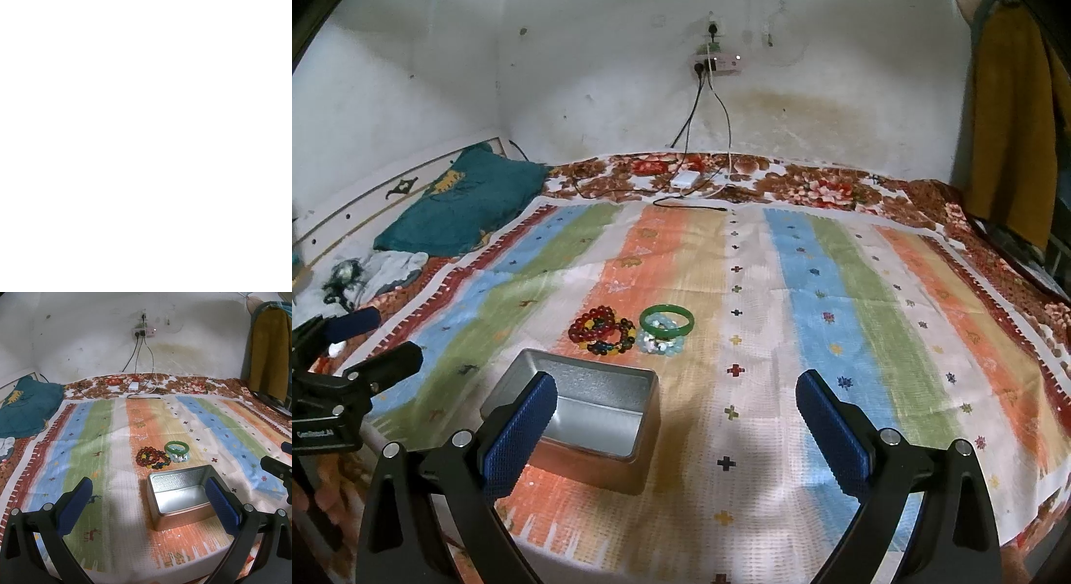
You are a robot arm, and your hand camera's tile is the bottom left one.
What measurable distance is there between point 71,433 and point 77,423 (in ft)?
0.261

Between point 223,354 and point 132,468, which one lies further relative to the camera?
point 223,354

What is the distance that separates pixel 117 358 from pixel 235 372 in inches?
47.57

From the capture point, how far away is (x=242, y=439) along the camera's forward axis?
470 mm

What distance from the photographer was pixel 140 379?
1032 millimetres

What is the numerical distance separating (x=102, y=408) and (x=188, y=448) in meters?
0.478

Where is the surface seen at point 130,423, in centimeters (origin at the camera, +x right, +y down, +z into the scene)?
(-6.4, -5.8, 55.0)

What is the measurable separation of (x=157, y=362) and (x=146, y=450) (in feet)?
3.026

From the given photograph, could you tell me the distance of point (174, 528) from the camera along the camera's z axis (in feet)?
0.705

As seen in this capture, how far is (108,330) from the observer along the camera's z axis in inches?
32.04

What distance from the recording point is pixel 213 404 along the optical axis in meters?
0.788

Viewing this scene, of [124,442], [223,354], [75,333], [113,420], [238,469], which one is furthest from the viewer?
[223,354]

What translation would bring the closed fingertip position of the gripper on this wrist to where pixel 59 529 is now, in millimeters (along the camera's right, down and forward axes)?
(-49, 12, -79)

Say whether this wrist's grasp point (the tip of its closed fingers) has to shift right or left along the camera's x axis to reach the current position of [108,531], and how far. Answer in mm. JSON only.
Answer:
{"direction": "left", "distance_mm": 70}

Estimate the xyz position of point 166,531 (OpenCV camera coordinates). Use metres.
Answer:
(0.036, 0.172, 0.210)

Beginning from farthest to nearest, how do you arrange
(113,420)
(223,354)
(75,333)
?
(223,354), (75,333), (113,420)

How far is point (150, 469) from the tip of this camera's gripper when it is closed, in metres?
0.229

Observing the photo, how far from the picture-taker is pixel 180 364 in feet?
3.500

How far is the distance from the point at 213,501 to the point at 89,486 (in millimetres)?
98

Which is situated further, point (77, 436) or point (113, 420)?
point (113, 420)

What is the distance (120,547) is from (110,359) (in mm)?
1165

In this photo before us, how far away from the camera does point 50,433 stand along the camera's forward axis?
485mm

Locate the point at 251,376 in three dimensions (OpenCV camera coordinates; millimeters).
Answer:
(1012, -595, 940)

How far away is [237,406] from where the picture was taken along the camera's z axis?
0.815m

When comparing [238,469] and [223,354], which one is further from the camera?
[223,354]

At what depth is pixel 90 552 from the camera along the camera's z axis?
157 mm

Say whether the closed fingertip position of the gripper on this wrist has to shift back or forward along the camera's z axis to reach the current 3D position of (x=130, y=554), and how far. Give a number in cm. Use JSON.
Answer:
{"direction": "forward", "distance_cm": 3.8}
